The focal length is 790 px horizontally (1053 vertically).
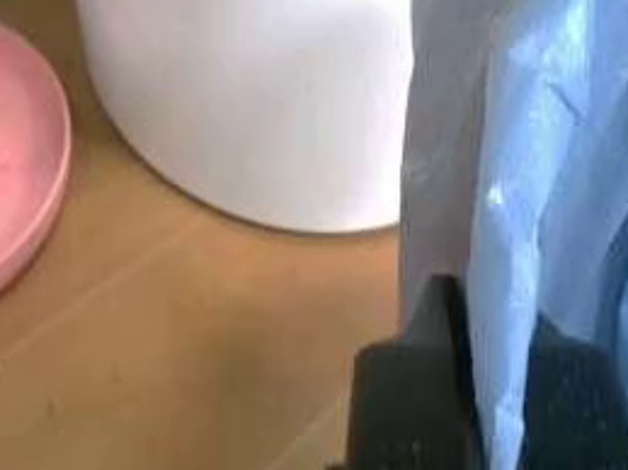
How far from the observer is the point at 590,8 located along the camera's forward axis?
117 mm

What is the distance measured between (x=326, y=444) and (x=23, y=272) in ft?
0.68

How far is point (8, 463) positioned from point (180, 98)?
189 mm

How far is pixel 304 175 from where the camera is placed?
0.51m

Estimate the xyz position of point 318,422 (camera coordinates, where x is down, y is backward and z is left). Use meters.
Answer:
(0.086, -0.476, -0.004)

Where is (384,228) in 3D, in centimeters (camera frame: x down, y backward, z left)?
(-0.2, -55.9, -5.1)

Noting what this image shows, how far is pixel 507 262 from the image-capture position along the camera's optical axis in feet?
0.35

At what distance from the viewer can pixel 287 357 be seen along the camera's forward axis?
49.8cm

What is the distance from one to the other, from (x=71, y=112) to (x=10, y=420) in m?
0.19

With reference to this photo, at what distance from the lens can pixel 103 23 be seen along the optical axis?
53.4 centimetres

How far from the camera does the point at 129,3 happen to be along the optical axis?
0.50 meters

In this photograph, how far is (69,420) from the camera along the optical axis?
46.7 centimetres

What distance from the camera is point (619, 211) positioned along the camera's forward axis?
0.543 feet

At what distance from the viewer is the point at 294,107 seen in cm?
48.1

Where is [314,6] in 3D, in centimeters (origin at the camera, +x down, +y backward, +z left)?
(-9.2, -43.9, -0.2)

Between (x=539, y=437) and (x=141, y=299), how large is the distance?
43.2 centimetres

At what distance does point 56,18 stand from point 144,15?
0.17 meters

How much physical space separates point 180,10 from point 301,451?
20.3 centimetres
